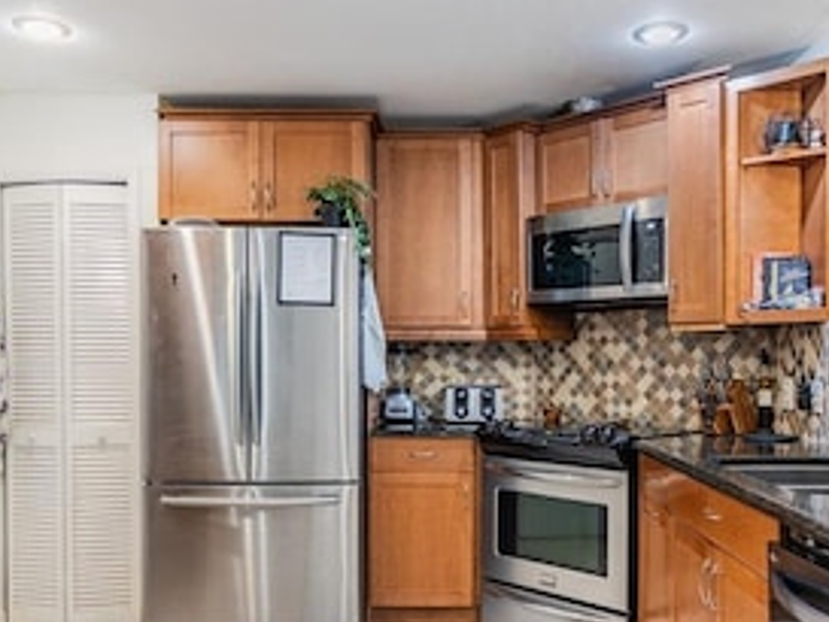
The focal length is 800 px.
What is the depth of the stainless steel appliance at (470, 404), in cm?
404.7
